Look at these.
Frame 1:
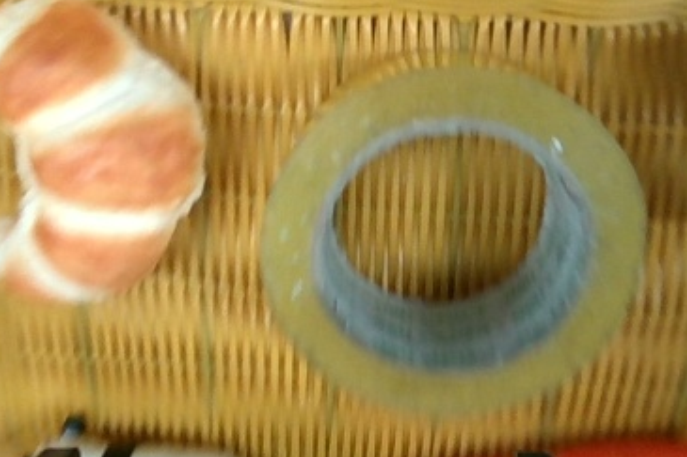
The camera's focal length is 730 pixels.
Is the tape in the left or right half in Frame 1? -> Right.
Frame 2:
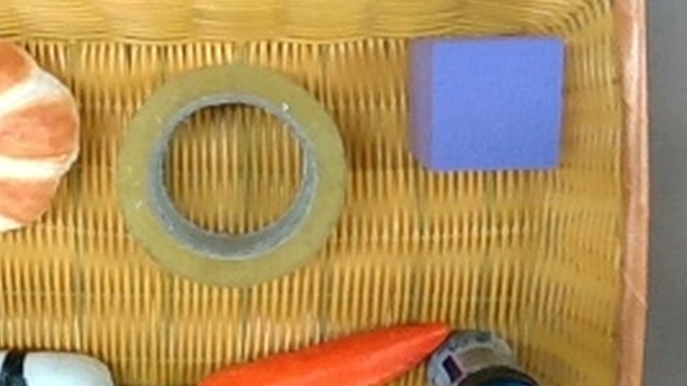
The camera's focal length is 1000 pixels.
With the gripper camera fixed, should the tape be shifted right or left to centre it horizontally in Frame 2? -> Right.
